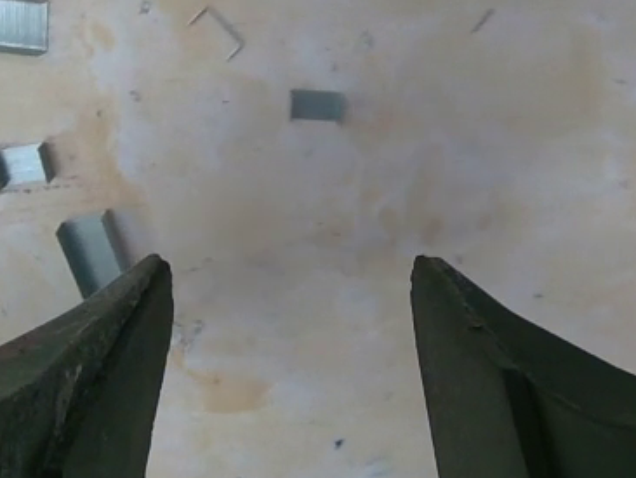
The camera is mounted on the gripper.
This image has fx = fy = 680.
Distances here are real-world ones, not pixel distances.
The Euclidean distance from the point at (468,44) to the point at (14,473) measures 14.5 cm.
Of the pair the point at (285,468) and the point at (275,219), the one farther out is the point at (285,468).
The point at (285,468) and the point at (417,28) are 13.8 cm apart.
